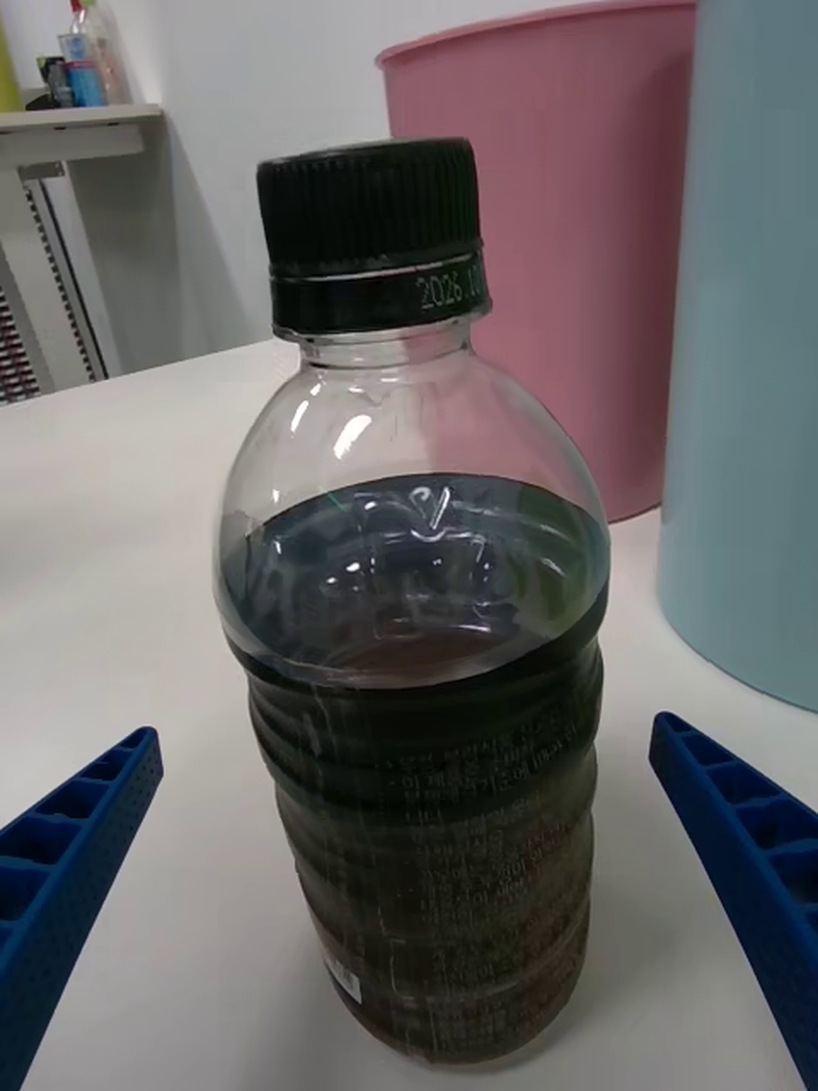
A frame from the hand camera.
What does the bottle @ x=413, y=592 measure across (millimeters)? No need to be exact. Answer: 62
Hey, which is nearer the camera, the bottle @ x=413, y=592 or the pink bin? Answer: bottle
